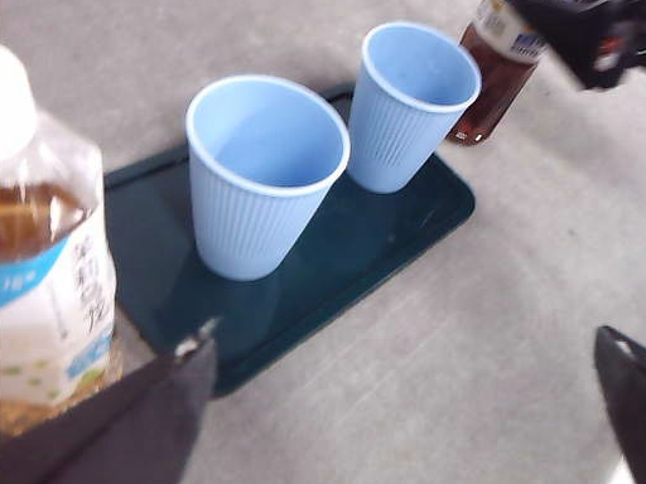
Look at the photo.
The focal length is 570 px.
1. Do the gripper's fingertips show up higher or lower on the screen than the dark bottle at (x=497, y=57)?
lower
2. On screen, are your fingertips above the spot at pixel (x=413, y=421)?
yes
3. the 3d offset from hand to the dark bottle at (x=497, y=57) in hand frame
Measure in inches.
right: 2.8, up: 1.0, forward: 13.9
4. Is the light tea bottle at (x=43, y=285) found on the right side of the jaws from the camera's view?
no
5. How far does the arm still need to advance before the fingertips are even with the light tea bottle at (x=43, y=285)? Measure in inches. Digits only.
2.1
